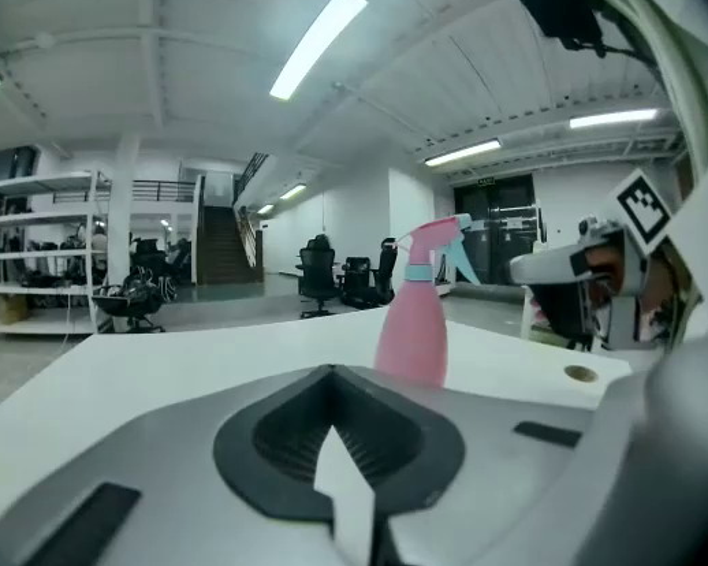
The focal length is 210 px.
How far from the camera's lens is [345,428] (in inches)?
3.78

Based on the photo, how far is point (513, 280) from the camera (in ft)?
0.63

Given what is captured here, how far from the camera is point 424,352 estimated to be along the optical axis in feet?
0.67

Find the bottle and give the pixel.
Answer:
[412, 328]

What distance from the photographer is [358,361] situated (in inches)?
14.05

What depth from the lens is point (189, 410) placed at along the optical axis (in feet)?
0.18

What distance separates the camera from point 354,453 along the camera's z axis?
9.0cm

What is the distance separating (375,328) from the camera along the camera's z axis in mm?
513
